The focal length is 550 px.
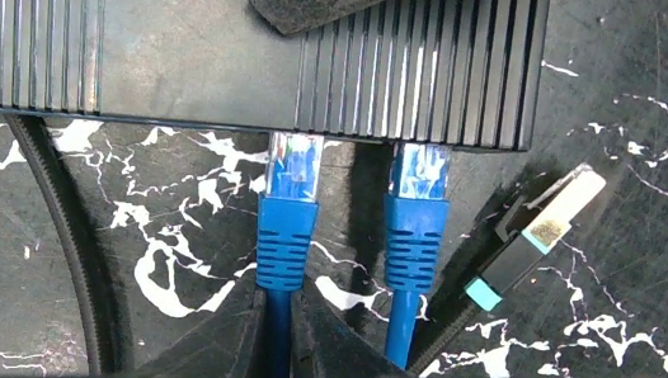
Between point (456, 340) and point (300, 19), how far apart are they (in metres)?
0.105

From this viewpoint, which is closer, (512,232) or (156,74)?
(156,74)

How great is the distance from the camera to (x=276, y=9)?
0.326 ft

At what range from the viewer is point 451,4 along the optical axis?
121 mm

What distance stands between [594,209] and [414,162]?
0.067 metres

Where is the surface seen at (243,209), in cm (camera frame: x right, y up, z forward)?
(-2.4, -0.6, 14.4)

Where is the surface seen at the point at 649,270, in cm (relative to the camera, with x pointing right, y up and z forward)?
(9.2, -2.4, 16.8)

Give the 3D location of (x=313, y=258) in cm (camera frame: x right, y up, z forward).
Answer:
(-0.6, -1.9, 15.0)

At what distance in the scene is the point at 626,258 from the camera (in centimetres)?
16.6

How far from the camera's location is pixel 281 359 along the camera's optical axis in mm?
123

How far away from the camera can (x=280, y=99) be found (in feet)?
0.369

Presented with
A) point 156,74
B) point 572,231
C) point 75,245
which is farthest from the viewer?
point 572,231

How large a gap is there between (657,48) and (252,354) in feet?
0.449

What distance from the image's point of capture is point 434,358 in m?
0.153

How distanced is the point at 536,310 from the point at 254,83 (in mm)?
108

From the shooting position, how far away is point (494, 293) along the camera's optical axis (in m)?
0.145

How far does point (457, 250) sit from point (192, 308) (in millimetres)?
75

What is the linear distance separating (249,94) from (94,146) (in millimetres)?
51

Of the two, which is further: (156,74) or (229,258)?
(229,258)

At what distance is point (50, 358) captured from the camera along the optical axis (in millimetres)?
142

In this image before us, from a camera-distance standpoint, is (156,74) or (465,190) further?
(465,190)

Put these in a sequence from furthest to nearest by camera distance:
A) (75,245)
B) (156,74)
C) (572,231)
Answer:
1. (572,231)
2. (75,245)
3. (156,74)

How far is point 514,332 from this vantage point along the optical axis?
16.4 centimetres
